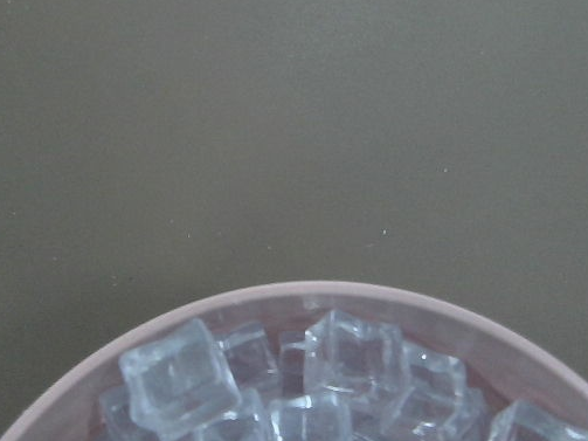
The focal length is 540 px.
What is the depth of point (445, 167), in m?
0.253
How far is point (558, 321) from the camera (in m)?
0.236
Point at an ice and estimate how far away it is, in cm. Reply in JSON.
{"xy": [180, 381], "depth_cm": 16.1}
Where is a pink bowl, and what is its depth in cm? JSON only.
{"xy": [507, 364], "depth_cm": 22.3}
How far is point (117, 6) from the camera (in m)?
0.272
